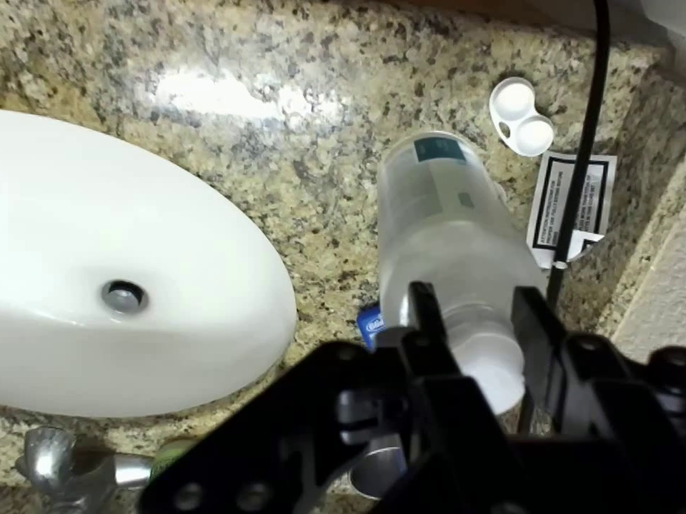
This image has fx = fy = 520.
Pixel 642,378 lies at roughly 11.7 cm from the camera.
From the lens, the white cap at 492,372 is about 15.9 cm away.
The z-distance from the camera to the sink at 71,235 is 44.5 cm.
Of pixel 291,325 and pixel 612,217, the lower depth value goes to pixel 612,217.
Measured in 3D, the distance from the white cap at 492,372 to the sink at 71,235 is 39.4 cm.
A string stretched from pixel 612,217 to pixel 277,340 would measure 31.6 cm.
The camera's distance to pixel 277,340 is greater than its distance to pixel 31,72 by 15.0 cm.
